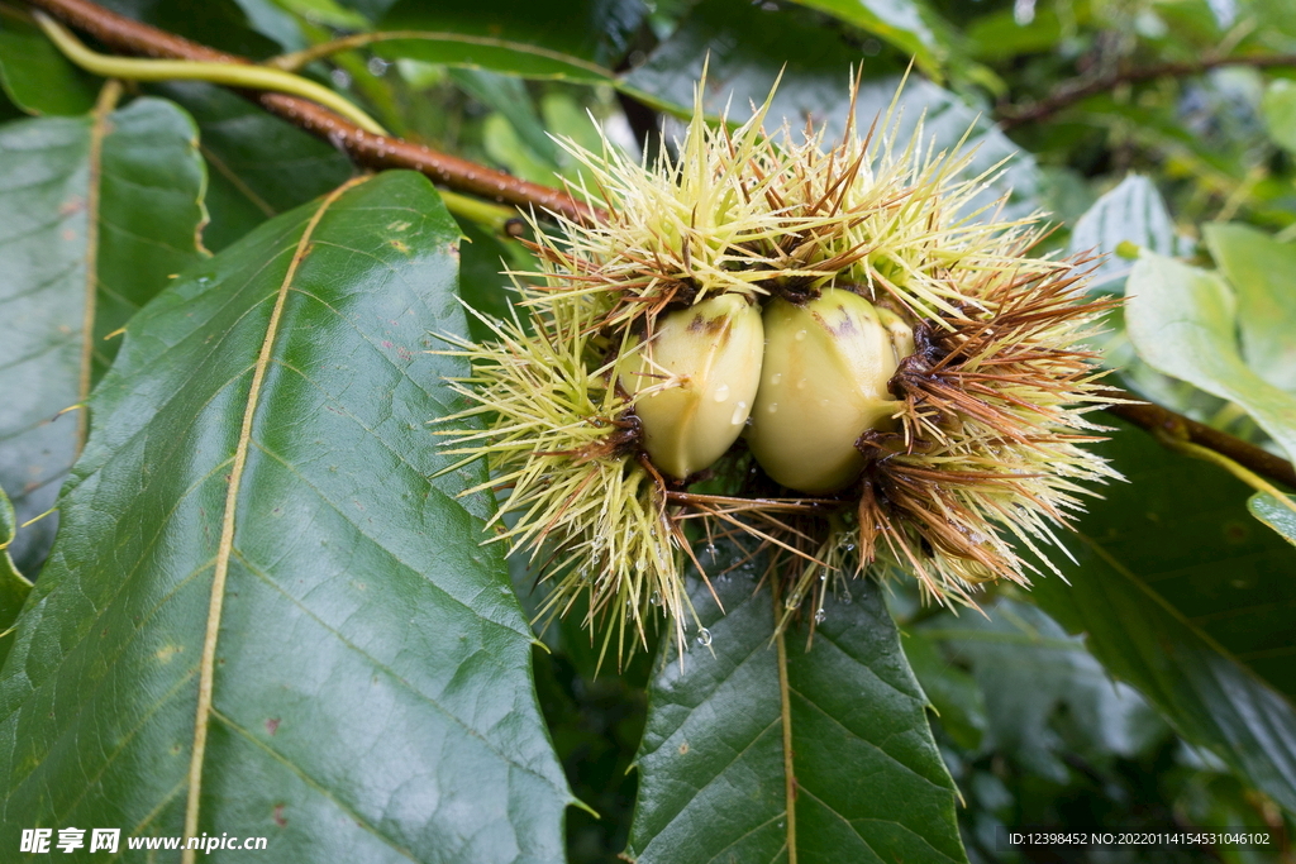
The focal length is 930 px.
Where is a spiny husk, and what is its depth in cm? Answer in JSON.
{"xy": [791, 249], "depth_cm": 10.6}
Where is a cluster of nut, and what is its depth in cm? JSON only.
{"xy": [770, 383], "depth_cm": 10.3}
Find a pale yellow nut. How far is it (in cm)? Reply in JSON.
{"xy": [823, 387], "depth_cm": 10.1}
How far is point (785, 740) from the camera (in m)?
0.117
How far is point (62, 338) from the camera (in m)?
0.130
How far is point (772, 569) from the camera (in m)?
0.122
